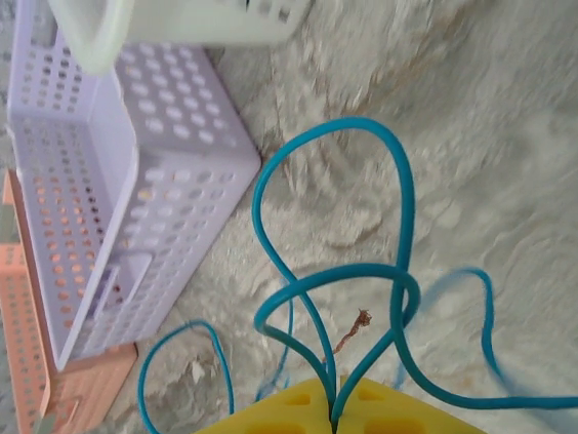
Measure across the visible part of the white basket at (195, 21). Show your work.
Real size ≈ 10.7 cm
Edges: (65, 37), (288, 37)
Size in pixels = 288 - 65 = 223 px
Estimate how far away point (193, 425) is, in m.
0.34
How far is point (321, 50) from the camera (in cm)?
21.5
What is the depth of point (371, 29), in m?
0.19
